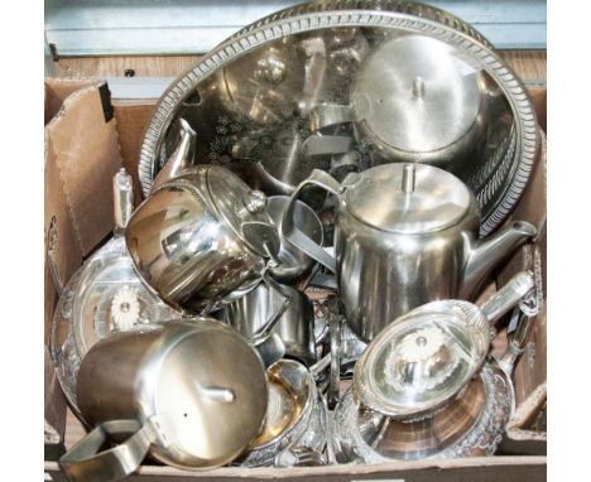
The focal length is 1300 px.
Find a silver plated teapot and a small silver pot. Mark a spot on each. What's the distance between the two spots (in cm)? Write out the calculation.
Silver plated teapot: pixel (403, 241), depth ≈ 113.8 cm
Small silver pot: pixel (201, 239), depth ≈ 112.9 cm
Gap across the image ≈ 17.6 cm
Depth gap = 113.8 - 112.9 = 0.9 cm
Straight-line distance = √(gap across the image² + depth gap²) = √(17.6² + 0.9²) = 17.6 cm
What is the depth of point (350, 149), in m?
1.267
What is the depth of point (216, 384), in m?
1.034
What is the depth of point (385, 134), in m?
1.244
